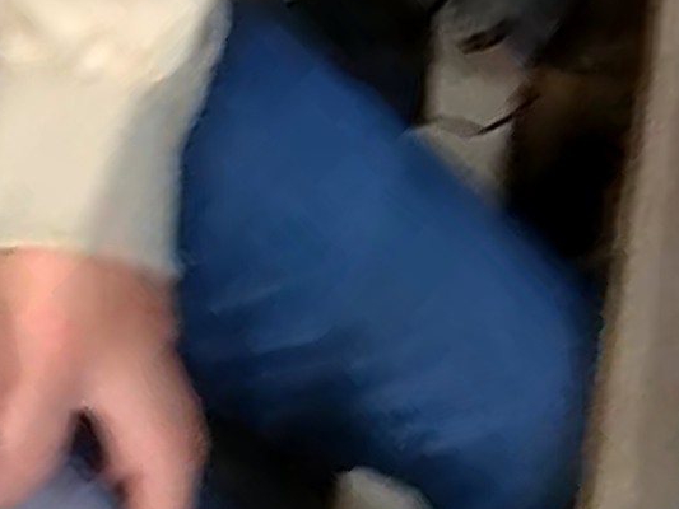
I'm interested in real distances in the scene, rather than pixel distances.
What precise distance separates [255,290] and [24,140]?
0.138 metres

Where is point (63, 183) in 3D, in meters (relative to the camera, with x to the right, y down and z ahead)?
(-0.094, -0.023, 0.351)

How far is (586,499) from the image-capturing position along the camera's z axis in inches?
13.35

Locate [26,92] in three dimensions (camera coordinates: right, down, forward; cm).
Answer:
(-10.5, -5.3, 35.0)

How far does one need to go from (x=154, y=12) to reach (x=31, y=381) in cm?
13.5

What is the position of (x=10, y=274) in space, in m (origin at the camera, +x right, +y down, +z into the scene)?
(-0.112, 0.007, 0.345)

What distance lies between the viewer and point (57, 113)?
353 mm

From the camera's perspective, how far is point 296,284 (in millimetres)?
454

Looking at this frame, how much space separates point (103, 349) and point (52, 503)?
0.083 metres

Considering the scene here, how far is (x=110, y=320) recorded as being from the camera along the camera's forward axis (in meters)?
0.355

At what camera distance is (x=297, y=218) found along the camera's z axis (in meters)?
0.458

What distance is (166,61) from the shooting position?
1.228 ft

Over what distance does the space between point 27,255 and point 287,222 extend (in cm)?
14.4

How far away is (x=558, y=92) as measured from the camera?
0.935m

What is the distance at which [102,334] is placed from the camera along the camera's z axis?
351 mm

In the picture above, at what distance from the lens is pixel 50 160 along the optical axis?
0.350 m
